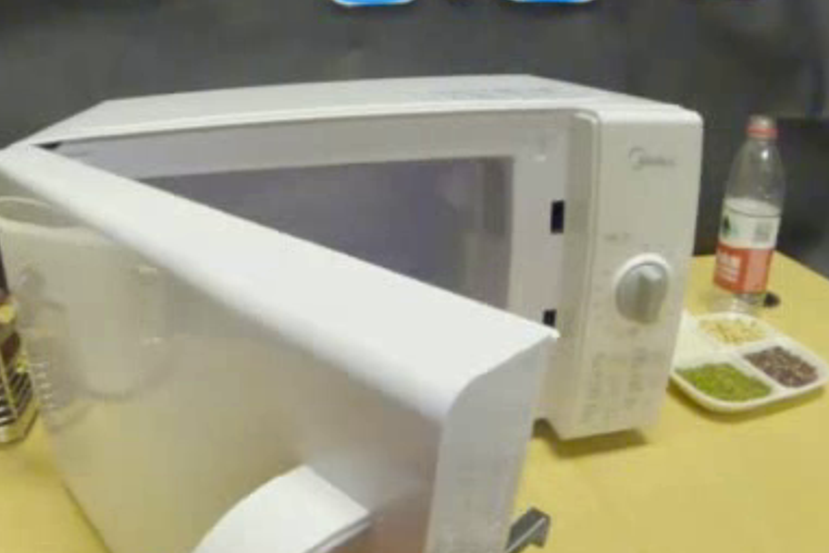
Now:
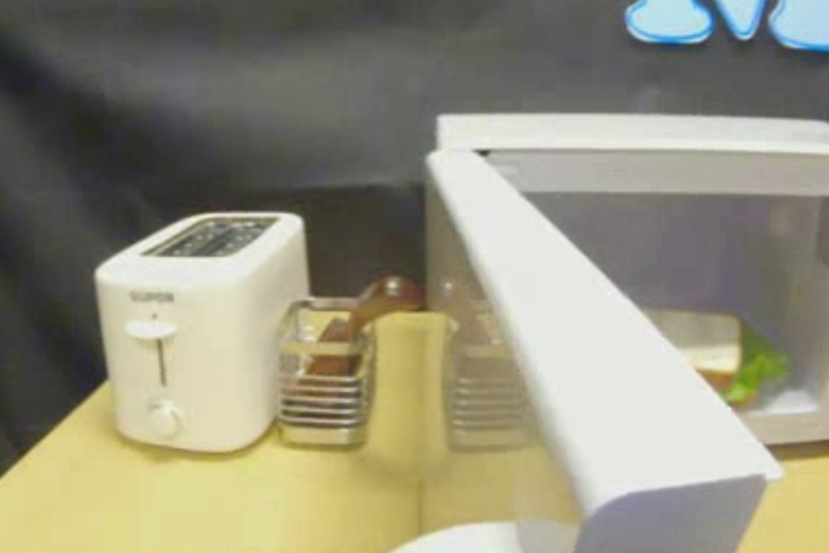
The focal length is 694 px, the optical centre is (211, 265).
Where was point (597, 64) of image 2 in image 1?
[294, 33]
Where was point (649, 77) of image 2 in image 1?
[351, 42]
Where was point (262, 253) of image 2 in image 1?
out of view
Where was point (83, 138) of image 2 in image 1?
out of view
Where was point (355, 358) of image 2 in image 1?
out of view
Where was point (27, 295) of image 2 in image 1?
out of view
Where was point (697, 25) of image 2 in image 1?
out of view
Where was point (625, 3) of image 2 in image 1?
out of view
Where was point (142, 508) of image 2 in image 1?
out of view
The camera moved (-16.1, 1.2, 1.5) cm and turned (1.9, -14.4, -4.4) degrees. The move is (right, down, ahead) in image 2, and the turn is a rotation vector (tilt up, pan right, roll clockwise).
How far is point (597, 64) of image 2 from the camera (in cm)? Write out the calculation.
Match in image 1: (294, 33)
Lens distortion: too large to triangulate
Estimated depth ≈ 71.8 cm
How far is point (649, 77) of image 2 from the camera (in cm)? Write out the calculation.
Match in image 1: (351, 42)
Lens distortion: too large to triangulate
Estimated depth ≈ 70.4 cm
